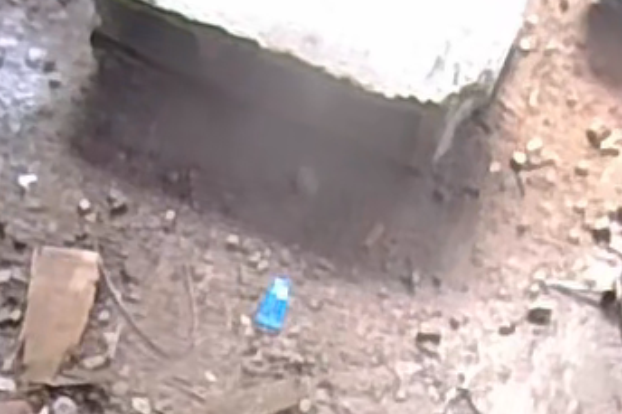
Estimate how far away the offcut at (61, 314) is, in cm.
103.8
